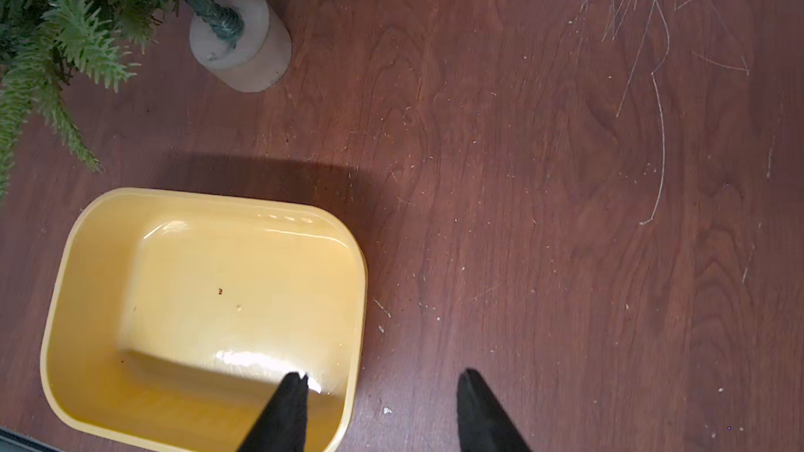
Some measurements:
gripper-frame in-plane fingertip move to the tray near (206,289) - Left 6.2 inches; down 6.1 inches.
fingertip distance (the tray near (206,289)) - 11.9 inches.
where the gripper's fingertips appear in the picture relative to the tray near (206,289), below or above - Below.
